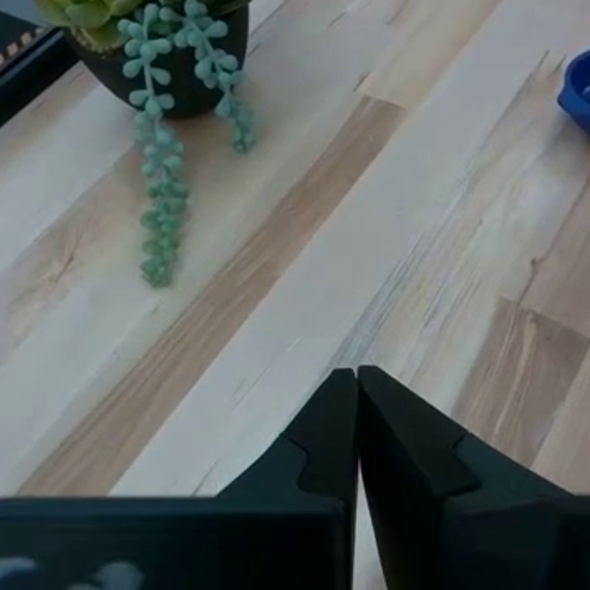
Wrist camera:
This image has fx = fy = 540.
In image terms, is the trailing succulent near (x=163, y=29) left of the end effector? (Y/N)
Y.

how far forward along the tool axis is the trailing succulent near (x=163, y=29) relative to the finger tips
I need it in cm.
19.5 cm.

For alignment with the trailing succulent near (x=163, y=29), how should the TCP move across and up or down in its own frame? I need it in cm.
8.0 cm to the left, 9.0 cm up.

